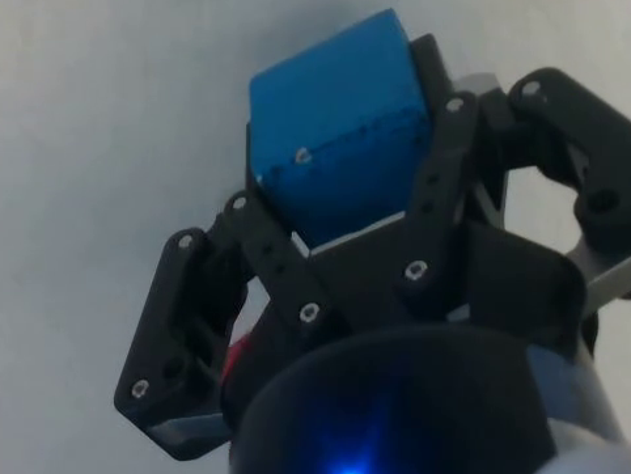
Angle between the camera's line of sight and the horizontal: 43°
